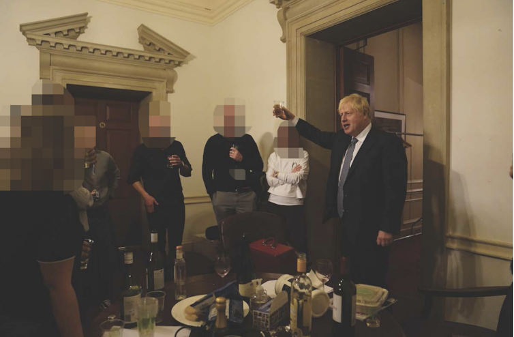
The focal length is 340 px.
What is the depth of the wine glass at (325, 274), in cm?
141.7
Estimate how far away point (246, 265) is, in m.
1.465
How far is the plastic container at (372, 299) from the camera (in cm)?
127.5
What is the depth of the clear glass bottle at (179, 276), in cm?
150.0
